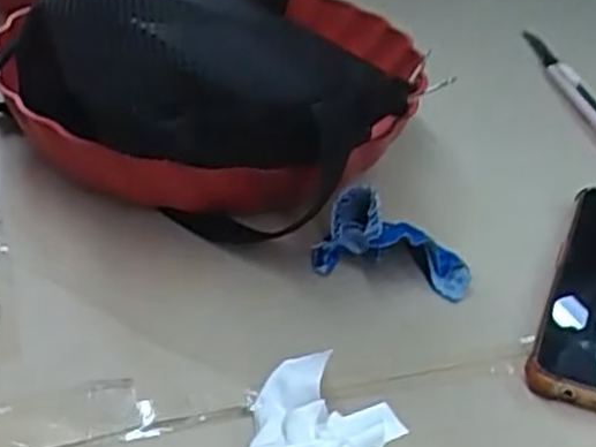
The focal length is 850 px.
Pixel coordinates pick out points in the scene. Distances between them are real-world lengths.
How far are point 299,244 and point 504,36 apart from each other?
1.119 ft

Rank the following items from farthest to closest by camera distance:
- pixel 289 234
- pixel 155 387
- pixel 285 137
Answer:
pixel 289 234, pixel 285 137, pixel 155 387

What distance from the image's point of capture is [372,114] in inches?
15.74

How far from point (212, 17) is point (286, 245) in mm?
112

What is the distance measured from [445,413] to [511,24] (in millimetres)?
427

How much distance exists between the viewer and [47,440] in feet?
1.02

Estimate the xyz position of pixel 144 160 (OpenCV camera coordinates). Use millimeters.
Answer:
(-70, -29, 386)

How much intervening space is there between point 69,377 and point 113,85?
132 millimetres

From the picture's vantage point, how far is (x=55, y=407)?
0.32m

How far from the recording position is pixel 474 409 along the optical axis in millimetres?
338

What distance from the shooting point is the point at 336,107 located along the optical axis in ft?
1.19

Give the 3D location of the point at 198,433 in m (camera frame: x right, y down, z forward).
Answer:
(-0.037, 0.079, 0.314)

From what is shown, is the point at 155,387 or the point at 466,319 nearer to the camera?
the point at 155,387

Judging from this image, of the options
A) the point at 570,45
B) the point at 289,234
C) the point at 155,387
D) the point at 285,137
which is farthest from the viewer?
the point at 570,45

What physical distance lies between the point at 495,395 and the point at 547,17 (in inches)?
16.82

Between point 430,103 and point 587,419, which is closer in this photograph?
point 587,419

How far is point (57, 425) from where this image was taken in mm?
315

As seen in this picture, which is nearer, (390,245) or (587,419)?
(587,419)

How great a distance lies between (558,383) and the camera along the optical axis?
33.8 cm

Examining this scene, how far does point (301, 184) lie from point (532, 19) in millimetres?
369

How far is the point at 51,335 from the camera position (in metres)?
0.35

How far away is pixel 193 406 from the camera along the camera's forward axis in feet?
1.05

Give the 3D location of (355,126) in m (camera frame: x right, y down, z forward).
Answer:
(0.026, -0.045, 0.390)
